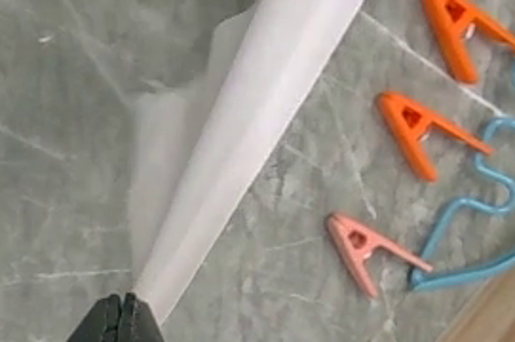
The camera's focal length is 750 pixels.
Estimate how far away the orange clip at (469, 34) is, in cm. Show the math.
Actual size ≈ 3.0 cm
Edge pixels: (447, 62), (486, 14)
Size in pixels = √((486 - 447)² + (62 - 14)²) = 62 px
Distance = focal length × actual size / size in pixels = 750 × 3.0 / 62 = 36.3 cm
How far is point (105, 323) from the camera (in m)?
0.126
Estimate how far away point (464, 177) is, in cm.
42.5
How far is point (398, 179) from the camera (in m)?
0.411
